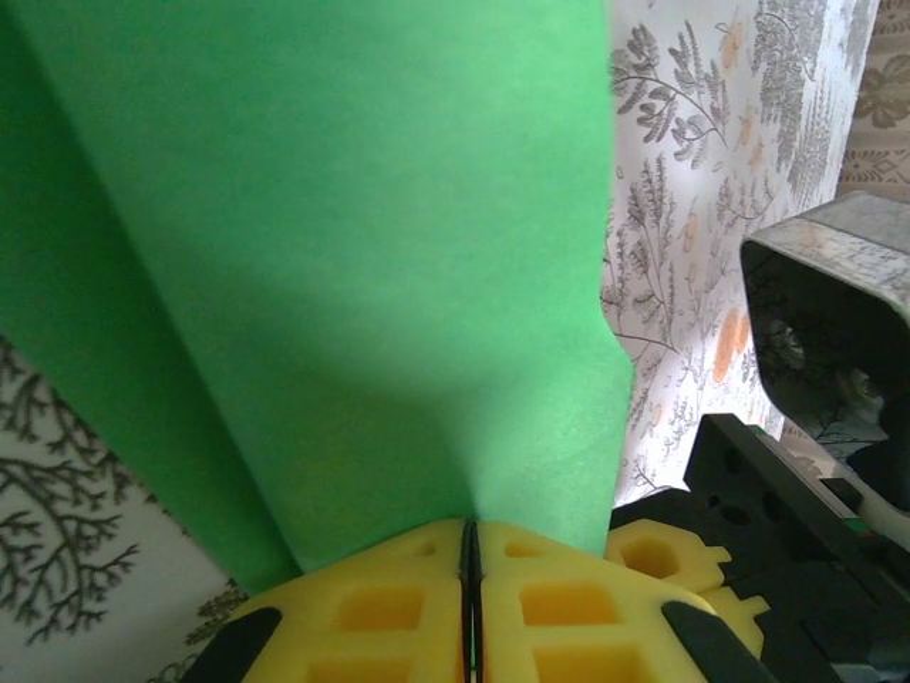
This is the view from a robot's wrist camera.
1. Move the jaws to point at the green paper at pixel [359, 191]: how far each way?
Centering the claw on the green paper at pixel [359, 191] means moving it 14 mm left and 59 mm up.
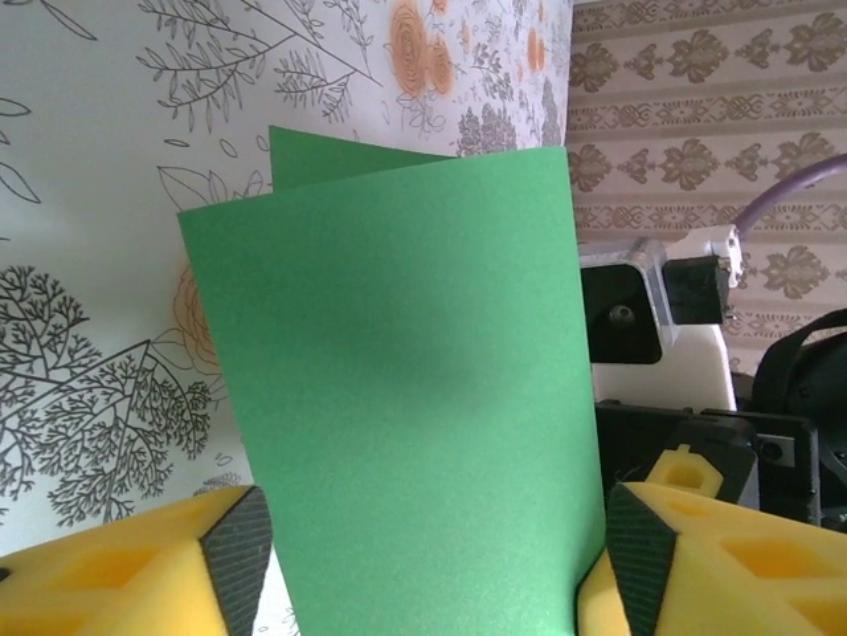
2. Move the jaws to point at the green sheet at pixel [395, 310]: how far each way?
Centering the claw on the green sheet at pixel [395, 310] means moving it 8 mm left and 31 mm up.
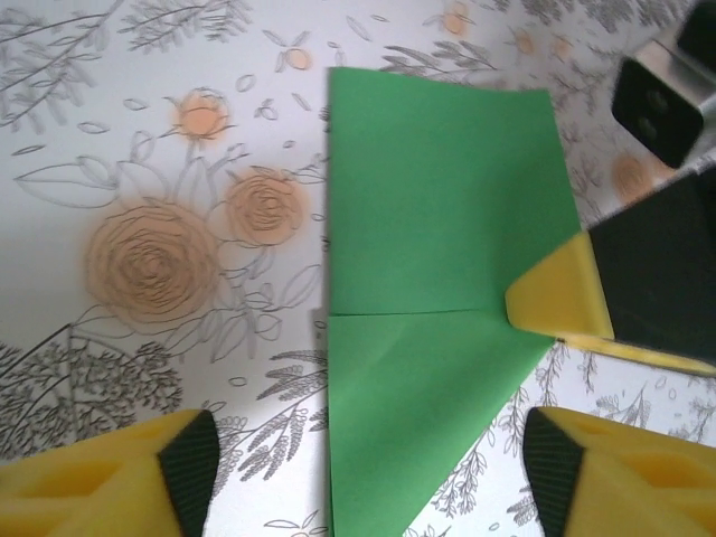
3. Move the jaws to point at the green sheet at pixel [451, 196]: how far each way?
Centering the claw on the green sheet at pixel [451, 196] means moving it 37 mm right and 18 mm up.
